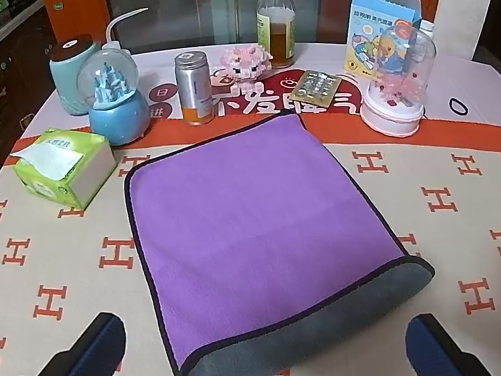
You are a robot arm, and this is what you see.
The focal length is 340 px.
1. nearer the camera? the green tissue box located at 65,166 or the blue carton located at 379,21
the green tissue box
2. What's the depth to the purple towel located at 259,223?
roughly 40.1 cm
3. Before the grasp: does the metal can located at 193,87 fit within a 12 cm grip aperture? (Y/N)
Y
